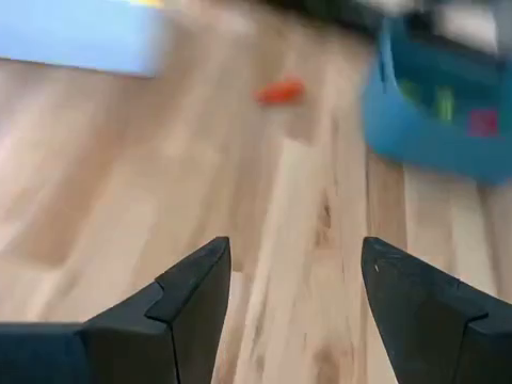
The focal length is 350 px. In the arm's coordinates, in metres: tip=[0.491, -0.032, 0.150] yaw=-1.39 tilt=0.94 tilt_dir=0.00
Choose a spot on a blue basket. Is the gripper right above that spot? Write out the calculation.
Blue basket: pixel (464, 94)
Spot straight below the gripper: (230, 343)
Offset right in the picture ≈ 0.267 m
Offset up in the picture ≈ 0.286 m
Picture right, in the arm's axes = (cos(yaw), sin(yaw)) = (cos(-1.39), sin(-1.39)) = (0.180, -0.984)
Picture up, in the arm's axes = (-sin(yaw), cos(yaw)) = (0.984, 0.180)
Move = offset right × picture right + offset up × picture up = 0.267 × (0.180, -0.984) + 0.286 × (0.984, 0.180) = (0.329, -0.211) m
Goal = tip + move = (0.491, -0.032) + (0.329, -0.211) = (0.820, -0.243) m
Distance to move = √(0.329² + (-0.211)²) = 0.391 m
Lined up (within 0.02 m)? 0.391 ≥ 0.02, so no
